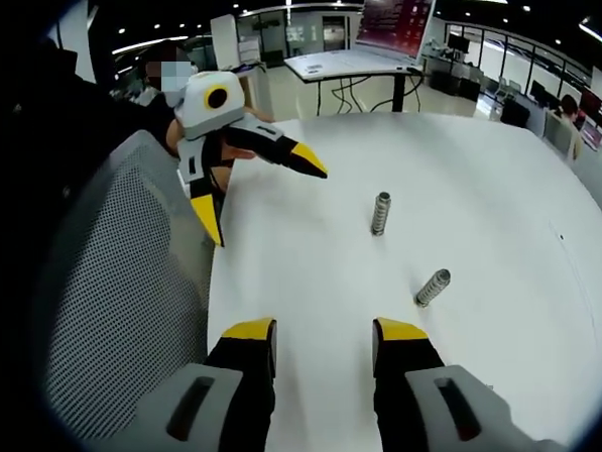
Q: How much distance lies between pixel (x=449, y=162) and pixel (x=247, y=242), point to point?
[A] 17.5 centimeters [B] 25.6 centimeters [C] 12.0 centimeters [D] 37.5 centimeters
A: [D]
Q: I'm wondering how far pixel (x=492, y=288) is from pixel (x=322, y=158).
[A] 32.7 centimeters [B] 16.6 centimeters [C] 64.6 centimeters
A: [A]
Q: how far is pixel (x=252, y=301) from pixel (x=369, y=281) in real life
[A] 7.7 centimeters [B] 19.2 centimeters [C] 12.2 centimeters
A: [C]
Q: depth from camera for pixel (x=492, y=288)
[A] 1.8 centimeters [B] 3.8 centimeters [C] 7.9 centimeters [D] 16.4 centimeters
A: [D]
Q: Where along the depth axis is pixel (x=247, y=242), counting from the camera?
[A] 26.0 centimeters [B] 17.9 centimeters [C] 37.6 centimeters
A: [A]
